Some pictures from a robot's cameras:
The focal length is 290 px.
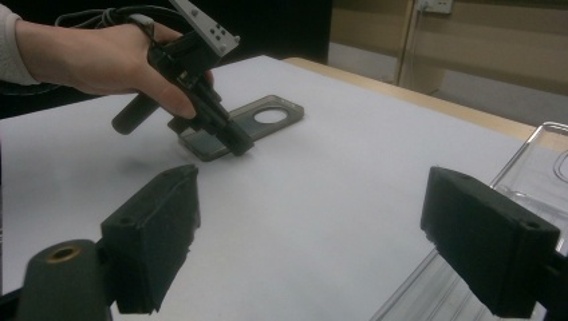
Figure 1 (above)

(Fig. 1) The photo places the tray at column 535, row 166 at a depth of 313 millimetres.
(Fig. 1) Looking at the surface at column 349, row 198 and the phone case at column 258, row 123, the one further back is the phone case at column 258, row 123.
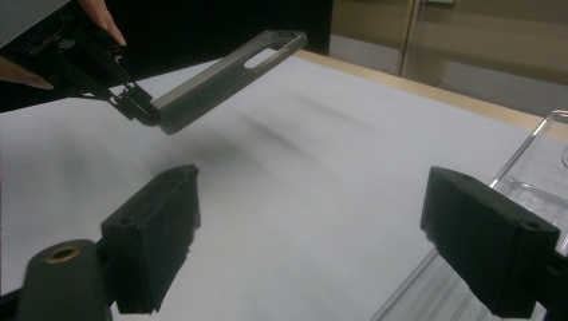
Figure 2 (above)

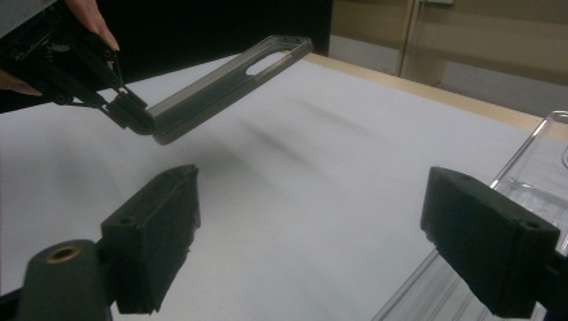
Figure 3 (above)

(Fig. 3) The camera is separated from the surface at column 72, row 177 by 307 millimetres.
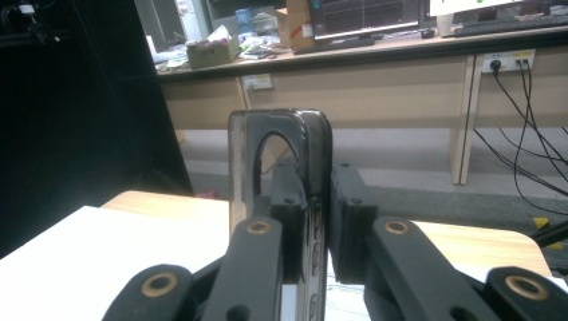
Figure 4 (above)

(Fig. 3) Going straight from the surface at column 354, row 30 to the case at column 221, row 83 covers 1822 millimetres.
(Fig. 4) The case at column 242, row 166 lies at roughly 120 millimetres from the camera.
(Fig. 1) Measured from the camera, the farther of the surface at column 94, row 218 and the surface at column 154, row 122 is the surface at column 154, row 122.
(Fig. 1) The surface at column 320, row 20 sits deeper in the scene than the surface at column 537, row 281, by 1353 millimetres.
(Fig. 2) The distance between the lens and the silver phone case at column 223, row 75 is 284 millimetres.
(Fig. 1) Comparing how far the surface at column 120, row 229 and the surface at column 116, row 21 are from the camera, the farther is the surface at column 116, row 21.
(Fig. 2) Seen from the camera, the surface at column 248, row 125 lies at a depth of 386 millimetres.
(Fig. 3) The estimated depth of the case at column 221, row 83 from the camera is 269 millimetres.
